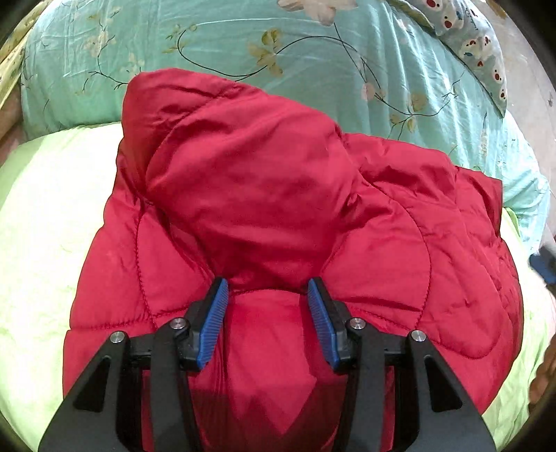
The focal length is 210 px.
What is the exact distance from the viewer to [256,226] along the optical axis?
10.7cm

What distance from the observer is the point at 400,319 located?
0.298 feet

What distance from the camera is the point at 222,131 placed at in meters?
0.10

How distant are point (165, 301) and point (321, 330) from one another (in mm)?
76

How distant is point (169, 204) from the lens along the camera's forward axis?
10.7cm

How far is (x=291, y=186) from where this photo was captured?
10.4cm

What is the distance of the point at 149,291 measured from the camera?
0.09 metres

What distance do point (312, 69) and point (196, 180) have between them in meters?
0.24

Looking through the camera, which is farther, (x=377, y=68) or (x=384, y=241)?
(x=377, y=68)

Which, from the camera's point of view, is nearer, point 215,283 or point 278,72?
point 215,283

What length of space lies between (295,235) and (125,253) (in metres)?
0.10

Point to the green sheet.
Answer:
(45, 215)

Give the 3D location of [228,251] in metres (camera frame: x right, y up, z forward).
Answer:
(-0.020, -0.013, 0.109)

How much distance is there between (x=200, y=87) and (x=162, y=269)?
101 mm

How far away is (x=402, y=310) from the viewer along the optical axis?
0.304 feet

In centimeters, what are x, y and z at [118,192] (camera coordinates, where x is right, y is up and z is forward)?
(-10.4, 2.5, 12.2)

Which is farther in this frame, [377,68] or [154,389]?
[377,68]

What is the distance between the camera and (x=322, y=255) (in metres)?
0.12
